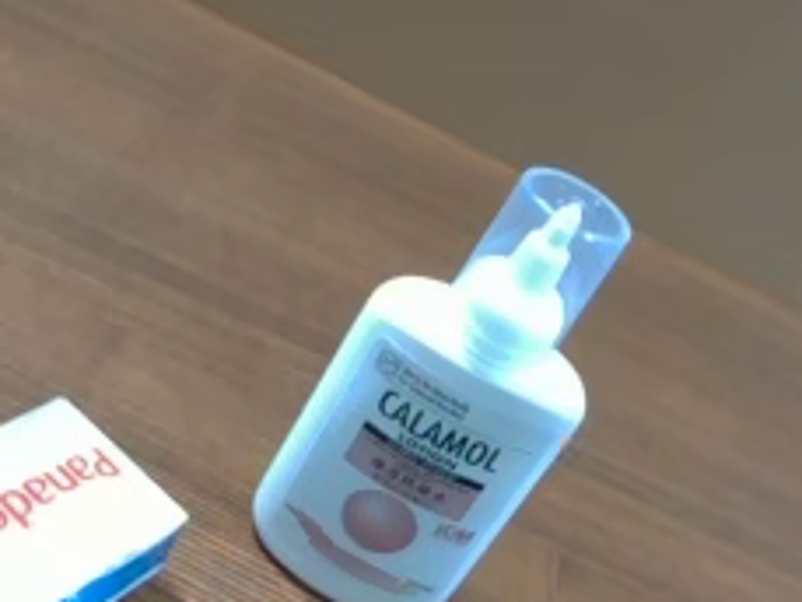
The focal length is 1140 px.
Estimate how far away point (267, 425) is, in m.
0.38
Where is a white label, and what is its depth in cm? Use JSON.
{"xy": [418, 463], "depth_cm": 29.3}
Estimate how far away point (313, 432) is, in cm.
30.9
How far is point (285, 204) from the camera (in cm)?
49.6
